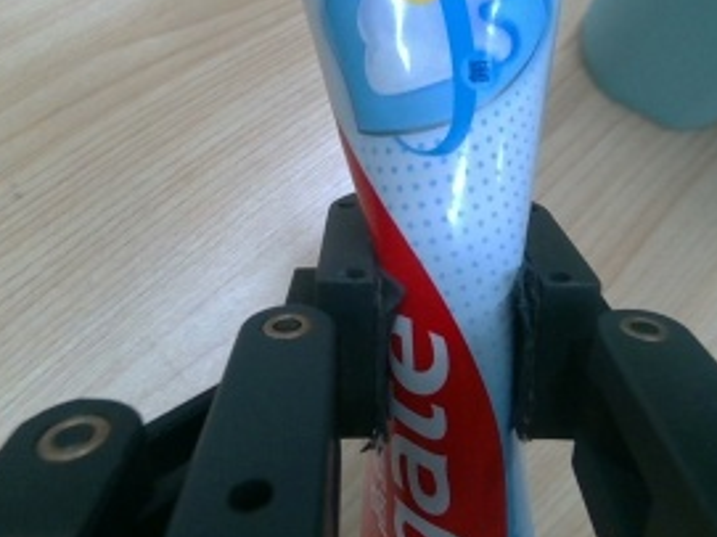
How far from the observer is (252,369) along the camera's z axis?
0.226ft

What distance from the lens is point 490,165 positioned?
8.1cm

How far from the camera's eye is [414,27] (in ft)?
0.24

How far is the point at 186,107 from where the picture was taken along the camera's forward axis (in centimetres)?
20.3

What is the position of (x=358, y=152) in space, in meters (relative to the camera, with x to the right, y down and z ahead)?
(0.000, -0.017, 0.084)

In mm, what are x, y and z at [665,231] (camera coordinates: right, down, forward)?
(115, -14, 206)

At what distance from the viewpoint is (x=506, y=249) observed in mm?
85

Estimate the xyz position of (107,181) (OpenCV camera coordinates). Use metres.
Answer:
(-0.082, -0.029, 0.194)

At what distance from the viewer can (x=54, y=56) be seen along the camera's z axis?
0.20 metres

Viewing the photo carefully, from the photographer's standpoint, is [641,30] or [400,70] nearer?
[400,70]

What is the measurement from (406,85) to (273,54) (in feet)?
0.49

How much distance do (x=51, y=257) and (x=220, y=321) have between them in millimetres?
56

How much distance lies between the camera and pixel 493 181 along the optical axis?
0.08 meters

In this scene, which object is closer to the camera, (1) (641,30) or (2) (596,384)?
(2) (596,384)

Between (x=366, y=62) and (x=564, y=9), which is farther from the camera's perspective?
(x=564, y=9)

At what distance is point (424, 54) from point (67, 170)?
0.16 m

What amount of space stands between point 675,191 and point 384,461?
17.5 cm

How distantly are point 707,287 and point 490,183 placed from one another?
0.536ft

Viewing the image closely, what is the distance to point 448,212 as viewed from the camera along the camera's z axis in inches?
3.22

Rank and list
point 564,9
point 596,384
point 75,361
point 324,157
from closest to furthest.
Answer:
point 596,384
point 75,361
point 324,157
point 564,9

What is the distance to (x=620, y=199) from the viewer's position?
0.21m

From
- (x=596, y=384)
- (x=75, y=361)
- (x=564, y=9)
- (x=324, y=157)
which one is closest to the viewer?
(x=596, y=384)

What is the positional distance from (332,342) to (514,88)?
43 millimetres
